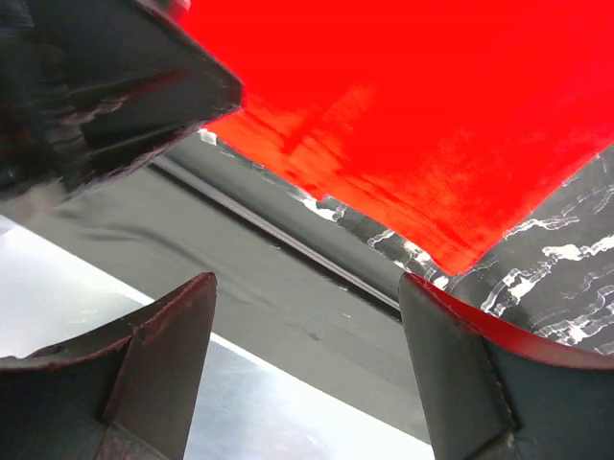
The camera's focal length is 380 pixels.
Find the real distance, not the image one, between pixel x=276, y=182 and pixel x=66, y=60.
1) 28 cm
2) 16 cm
2)
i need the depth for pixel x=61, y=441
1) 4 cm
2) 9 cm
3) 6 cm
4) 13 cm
3)
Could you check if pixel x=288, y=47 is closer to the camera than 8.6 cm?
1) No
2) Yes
1)
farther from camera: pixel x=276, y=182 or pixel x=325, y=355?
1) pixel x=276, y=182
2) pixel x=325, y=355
2)
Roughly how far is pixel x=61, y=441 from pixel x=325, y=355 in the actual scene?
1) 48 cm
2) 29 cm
2)
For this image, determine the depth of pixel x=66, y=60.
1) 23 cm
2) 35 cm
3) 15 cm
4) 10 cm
4)
